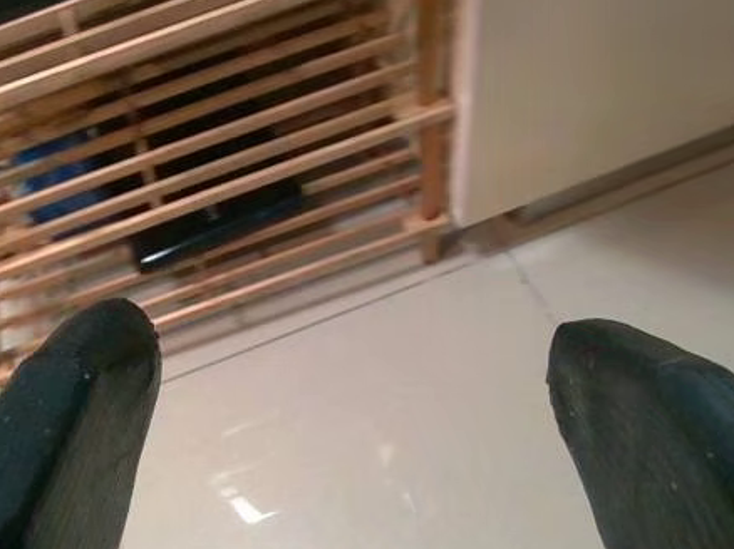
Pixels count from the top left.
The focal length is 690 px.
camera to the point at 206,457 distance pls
80.3 cm

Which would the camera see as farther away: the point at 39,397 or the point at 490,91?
The point at 490,91

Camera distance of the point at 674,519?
7.4 cm

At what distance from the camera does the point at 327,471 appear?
78.2 cm

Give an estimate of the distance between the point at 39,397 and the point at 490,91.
62.1 cm

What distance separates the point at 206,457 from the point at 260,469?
6.9 cm

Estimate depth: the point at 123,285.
86.3 cm

